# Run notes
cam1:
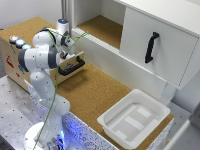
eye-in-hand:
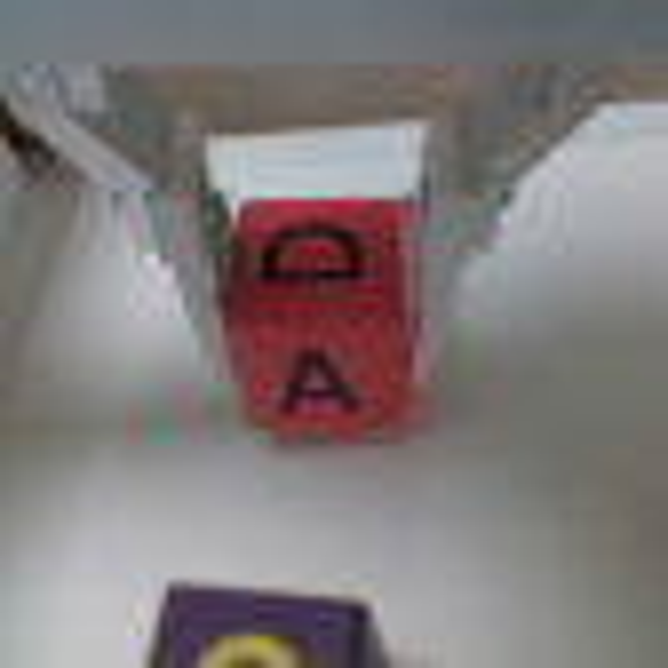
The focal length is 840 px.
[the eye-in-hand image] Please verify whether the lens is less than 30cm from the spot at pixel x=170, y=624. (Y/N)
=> Y
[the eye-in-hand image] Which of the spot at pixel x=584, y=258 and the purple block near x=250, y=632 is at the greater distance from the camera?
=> Farther: the spot at pixel x=584, y=258
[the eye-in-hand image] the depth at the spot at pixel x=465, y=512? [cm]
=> Somewhere near 18.2cm.
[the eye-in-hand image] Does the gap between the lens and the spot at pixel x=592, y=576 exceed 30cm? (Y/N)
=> N
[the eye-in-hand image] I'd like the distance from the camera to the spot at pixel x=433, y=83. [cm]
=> The camera is 35.6cm from the spot at pixel x=433, y=83.
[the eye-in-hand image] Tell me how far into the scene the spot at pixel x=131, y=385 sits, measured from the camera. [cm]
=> About 21.5cm.
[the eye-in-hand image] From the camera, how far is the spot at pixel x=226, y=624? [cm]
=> Maybe 14.2cm.
